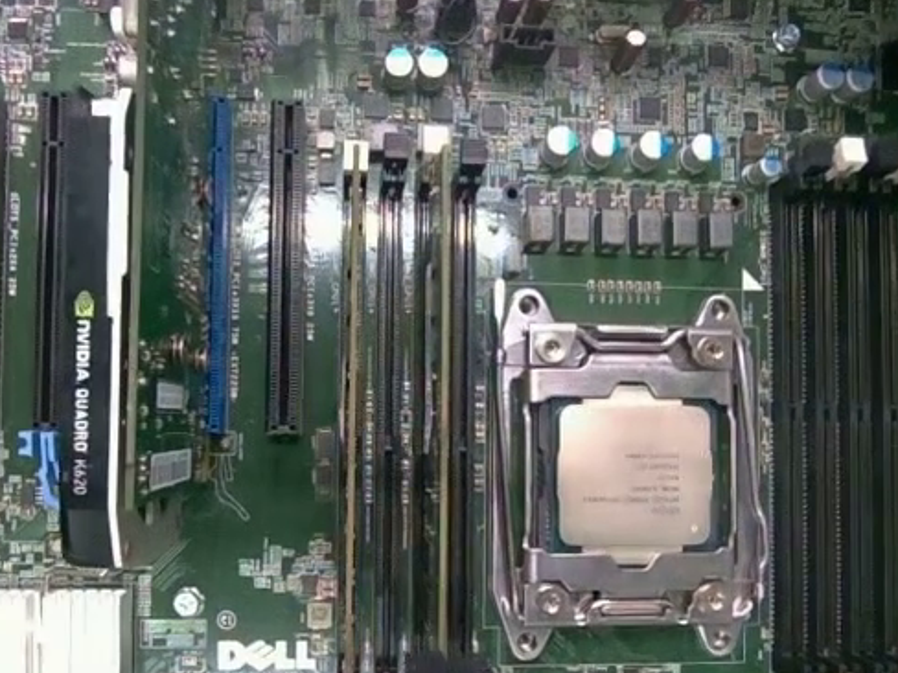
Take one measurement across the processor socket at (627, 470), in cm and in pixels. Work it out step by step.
Physical size ≈ 8.3 cm
Endpoints: (627, 326), (627, 624)
Size in the image = 624 - 326 = 298 px
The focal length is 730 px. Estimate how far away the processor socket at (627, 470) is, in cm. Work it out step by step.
Depth = focal length · physical size / size in the image = 730 · 8.3 / 298 = 20.3 cm
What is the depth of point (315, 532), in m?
0.20
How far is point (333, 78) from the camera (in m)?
0.20
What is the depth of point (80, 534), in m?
0.13
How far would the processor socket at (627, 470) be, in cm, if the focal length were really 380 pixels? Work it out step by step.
Depth = focal length · physical size / size in the image = 380 · 8.3 / 298 = 10.6 cm
